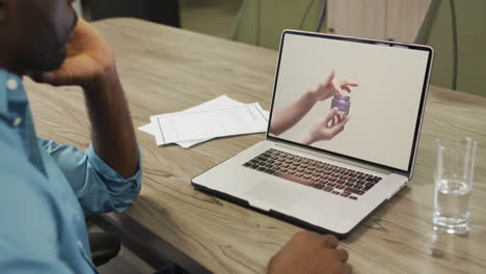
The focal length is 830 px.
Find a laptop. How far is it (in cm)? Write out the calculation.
Location: (331, 132)
Opposite edges: (259, 211), (414, 45)
Size in pixels = √((414 - 259)² + (211 - 45)²) = 227 px
Real size ≈ 41.3 cm
Distance from the camera = focal length × real size / size in pixels = 830 × 41.3 / 227 = 151.0 cm
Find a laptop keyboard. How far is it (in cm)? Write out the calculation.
Location: (314, 173)
Opposite edges: (244, 163), (372, 187)
Size in pixels = √((372 - 244)² + (187 - 163)²) = 130 px
Real size ≈ 23.4 cm
Distance from the camera = focal length × real size / size in pixels = 830 × 23.4 / 130 = 149.4 cm
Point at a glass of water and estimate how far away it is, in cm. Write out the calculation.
Location: (453, 184)
Opposite edges: (450, 233), (456, 139)
Size in pixels = √((456 - 450)² + (233 - 139)²) = 94 px
Real size ≈ 15.4 cm
Distance from the camera = focal length × real size / size in pixels = 830 × 15.4 / 94 = 136.0 cm
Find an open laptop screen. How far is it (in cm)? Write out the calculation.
Location: (359, 98)
Opposite edges: (276, 79), (422, 112)
Size in pixels = √((422 - 276)² + (112 - 79)²) = 150 px
Real size ≈ 27.4 cm
Distance from the camera = focal length × real size / size in pixels = 830 × 27.4 / 150 = 151.6 cm
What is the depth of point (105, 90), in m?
1.43
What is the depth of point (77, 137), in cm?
173.8
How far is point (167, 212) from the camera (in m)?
1.44
